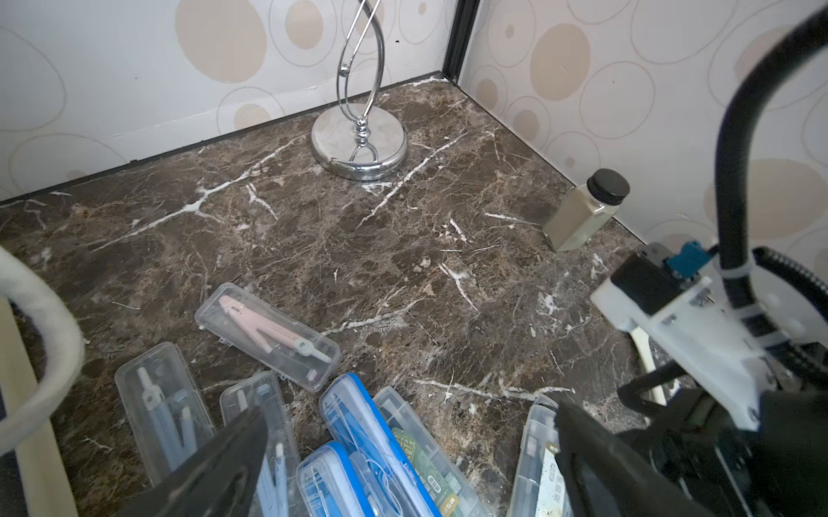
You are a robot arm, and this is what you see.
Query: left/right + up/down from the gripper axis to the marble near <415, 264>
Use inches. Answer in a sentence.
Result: The sideways and vertical offset from the gripper's axis to the marble near <415, 264> is 0.3 in right and 3.2 in down.
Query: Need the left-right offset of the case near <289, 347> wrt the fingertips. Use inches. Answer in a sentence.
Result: The side offset from the fingertips to the case near <289, 347> works out to 4.6 in left.
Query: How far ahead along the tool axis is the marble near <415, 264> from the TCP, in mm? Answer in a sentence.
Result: Ignoring sideways offset, the marble near <415, 264> is ahead of the fingertips along the tool axis by 253 mm.
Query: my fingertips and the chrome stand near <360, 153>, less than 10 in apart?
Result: no
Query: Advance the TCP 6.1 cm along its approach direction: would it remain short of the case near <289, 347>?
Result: yes
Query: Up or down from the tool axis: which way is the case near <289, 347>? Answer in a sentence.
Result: In the gripper frame, the vertical direction toward the case near <289, 347> is down.
